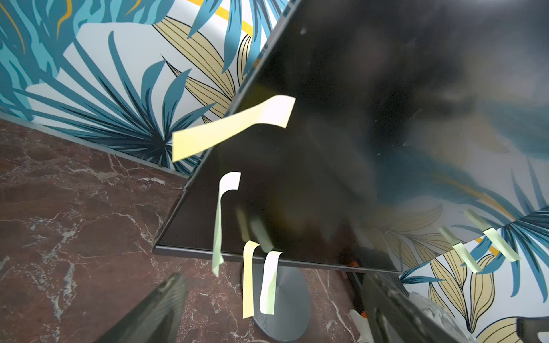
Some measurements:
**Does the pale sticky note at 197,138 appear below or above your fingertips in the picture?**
above

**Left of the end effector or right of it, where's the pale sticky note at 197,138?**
left

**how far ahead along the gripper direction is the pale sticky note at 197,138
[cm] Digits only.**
2.1

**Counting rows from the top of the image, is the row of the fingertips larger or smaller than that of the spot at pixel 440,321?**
smaller

